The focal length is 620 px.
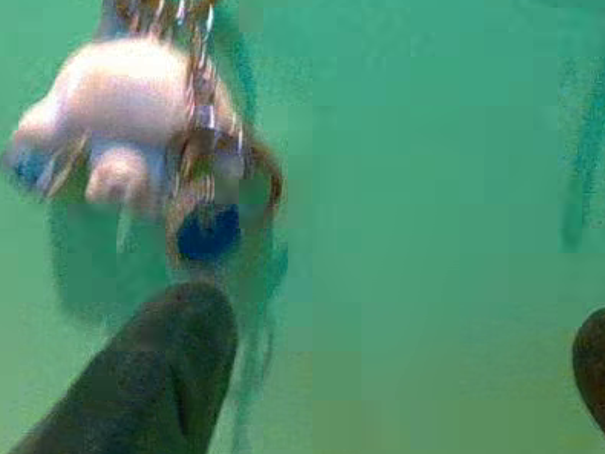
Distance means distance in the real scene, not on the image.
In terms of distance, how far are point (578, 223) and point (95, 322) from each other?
144 millimetres

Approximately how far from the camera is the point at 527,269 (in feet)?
0.416

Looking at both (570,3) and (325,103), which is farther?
(325,103)

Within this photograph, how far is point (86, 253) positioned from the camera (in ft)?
0.612

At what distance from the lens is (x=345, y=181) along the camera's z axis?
14.2 centimetres

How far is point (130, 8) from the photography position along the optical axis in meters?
0.145

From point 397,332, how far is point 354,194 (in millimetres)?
35

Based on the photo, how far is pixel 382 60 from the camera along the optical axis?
12.9 centimetres

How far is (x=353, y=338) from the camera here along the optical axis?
15.2 centimetres

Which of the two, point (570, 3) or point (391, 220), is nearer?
point (570, 3)

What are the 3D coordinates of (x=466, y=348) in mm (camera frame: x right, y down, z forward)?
(38, 28, 138)

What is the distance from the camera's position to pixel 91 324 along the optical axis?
0.197 meters

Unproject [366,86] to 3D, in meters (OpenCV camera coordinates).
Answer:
(0.014, -0.029, 0.133)

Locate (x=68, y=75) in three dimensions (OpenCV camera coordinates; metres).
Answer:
(-0.050, -0.032, 0.142)

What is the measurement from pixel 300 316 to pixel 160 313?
7.5 centimetres

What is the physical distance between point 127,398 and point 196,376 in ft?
0.050

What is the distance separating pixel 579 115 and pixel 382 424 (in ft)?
0.291

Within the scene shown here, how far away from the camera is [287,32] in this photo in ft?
0.449

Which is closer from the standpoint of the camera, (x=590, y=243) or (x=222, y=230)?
(x=590, y=243)

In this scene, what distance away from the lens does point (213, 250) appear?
15.8 centimetres

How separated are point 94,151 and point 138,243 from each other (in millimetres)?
37
